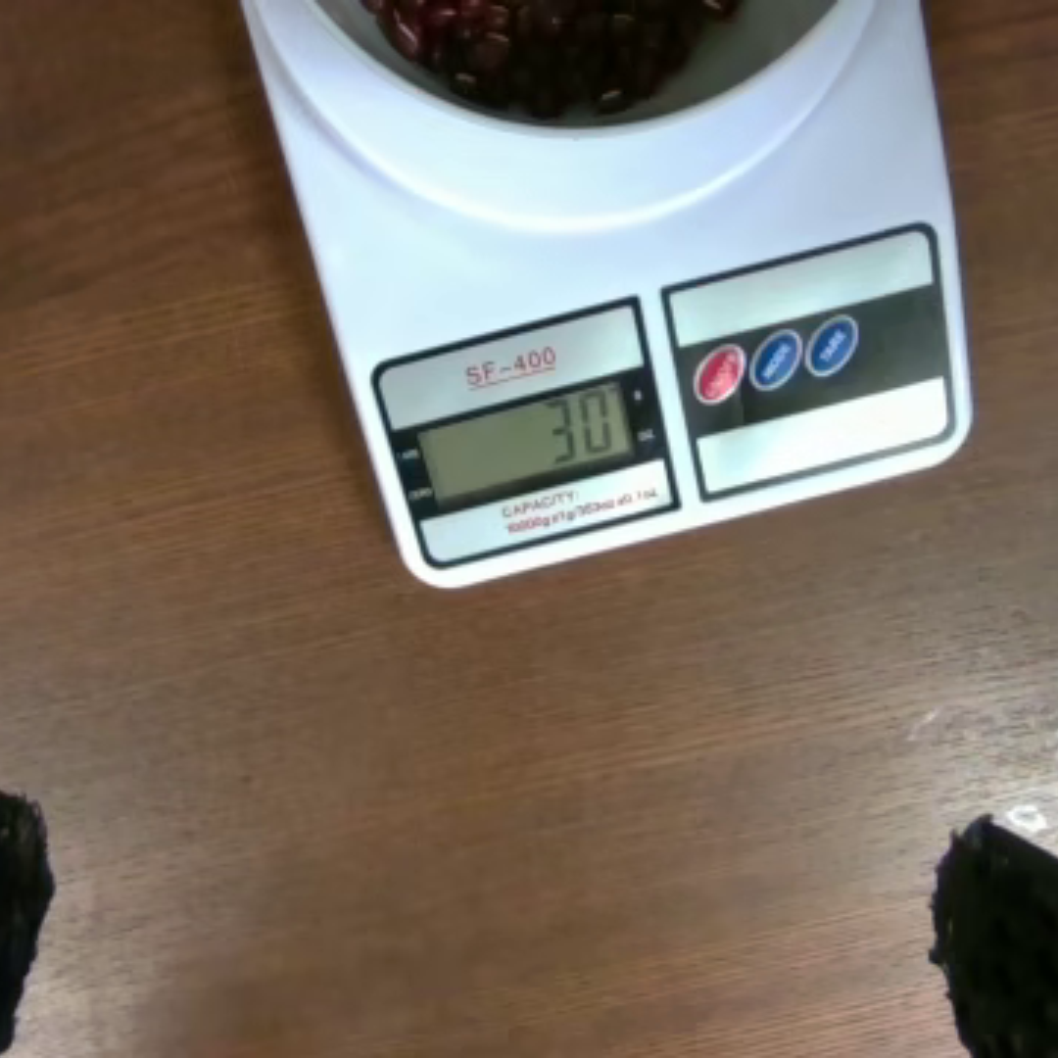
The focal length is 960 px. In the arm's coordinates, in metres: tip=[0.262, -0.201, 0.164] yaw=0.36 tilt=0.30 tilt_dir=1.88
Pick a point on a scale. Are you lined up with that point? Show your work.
Scale: pixel (648, 307)
Where the gripper would land: (495, 567)
Gap right in the image ≈ 0.036 m
Gap up in the image ≈ 0.067 m
Image right, in the arm's axes = (cos(yaw), sin(yaw)) = (cos(0.36), sin(0.36)) = (0.936, 0.352)
Image up, in the arm's axes = (-sin(yaw), cos(yaw)) = (-0.352, 0.936)
Move = gap right × image right + gap up × image up = 0.036 × (0.936, 0.352) + 0.067 × (-0.352, 0.936) = (0.010, 0.075) m
Target = tip + move = (0.262, -0.201) + (0.010, 0.075) = (0.272, -0.126) m
Length of the move = √(0.010² + 0.075²) = 0.076 m
Lined up (within 0.02 m)? 0.076 ≥ 0.02, so no
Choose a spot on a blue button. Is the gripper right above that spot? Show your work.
Blue button: pixel (839, 336)
Where the gripper would land: (495, 567)
Gap right in the image ≈ 0.085 m
Gap up in the image ≈ 0.060 m
Image right, in the arm's axes = (cos(yaw), sin(yaw)) = (cos(0.36), sin(0.36)) = (0.936, 0.352)
Image up, in the arm's axes = (-sin(yaw), cos(yaw)) = (-0.352, 0.936)
Move = gap right × image right + gap up × image up = 0.085 × (0.936, 0.352) + 0.060 × (-0.352, 0.936) = (0.058, 0.086) m
Target = tip + move = (0.262, -0.201) + (0.058, 0.086) = (0.320, -0.115) m
Length of the move = √(0.058² + 0.086²) = 0.104 m
Lined up (within 0.02 m)? 0.104 ≥ 0.02, so no
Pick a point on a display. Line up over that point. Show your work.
Display: pixel (556, 436)
Where the gripper would land: (495, 567)
Gap right in the image ≈ 0.015 m
Gap up in the image ≈ 0.034 m
Image right, in the arm's axes = (cos(yaw), sin(yaw)) = (cos(0.36), sin(0.36)) = (0.936, 0.352)
Image up, in the arm's axes = (-sin(yaw), cos(yaw)) = (-0.352, 0.936)
Move = gap right × image right + gap up × image up = 0.015 × (0.936, 0.352) + 0.034 × (-0.352, 0.936) = (0.002, 0.037) m
Target = tip + move = (0.262, -0.201) + (0.002, 0.037) = (0.264, -0.164) m
Length of the move = √(0.002² + 0.037²) = 0.037 m
Lined up before moving (within 0.02 m)? 0.037 ≥ 0.02, so no
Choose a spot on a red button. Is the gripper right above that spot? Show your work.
Red button: pixel (721, 371)
Where the gripper would land: (495, 567)
Gap right in the image ≈ 0.055 m
Gap up in the image ≈ 0.051 m
Image right, in the arm's axes = (cos(yaw), sin(yaw)) = (cos(0.36), sin(0.36)) = (0.936, 0.352)
Image up, in the arm's axes = (-sin(yaw), cos(yaw)) = (-0.352, 0.936)
Move = gap right × image right + gap up × image up = 0.055 × (0.936, 0.352) + 0.051 × (-0.352, 0.936) = (0.034, 0.067) m
Target = tip + move = (0.262, -0.201) + (0.034, 0.067) = (0.296, -0.134) m
Length of the move = √(0.034² + 0.067²) = 0.075 m
Lined up (within 0.02 m)? 0.075 ≥ 0.02, so no
